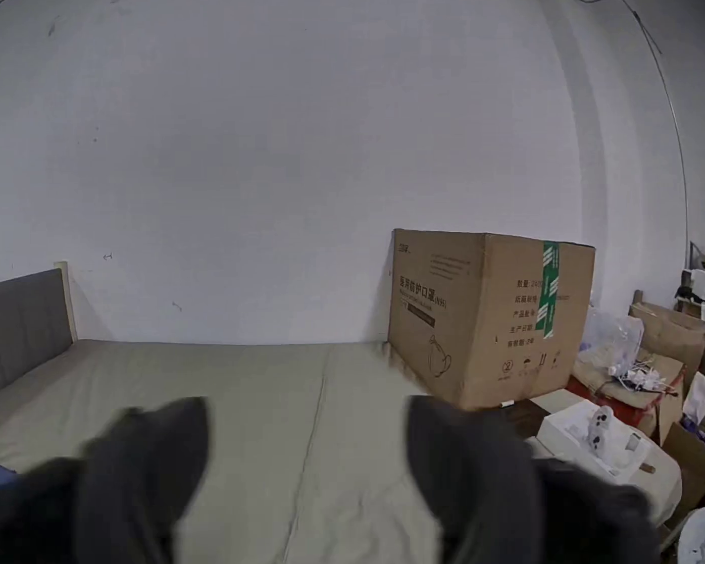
What distance separates the point at (170, 300) from the camera?
a: 565 mm b: 1036 mm
Answer:
b
What distance separates the point at (162, 355) from the camera?
a: 923 mm b: 653 mm c: 461 mm
Answer:
a
What distance separates the point at (90, 228) from the camera?
a: 879 mm b: 193 mm c: 412 mm
Answer:
a
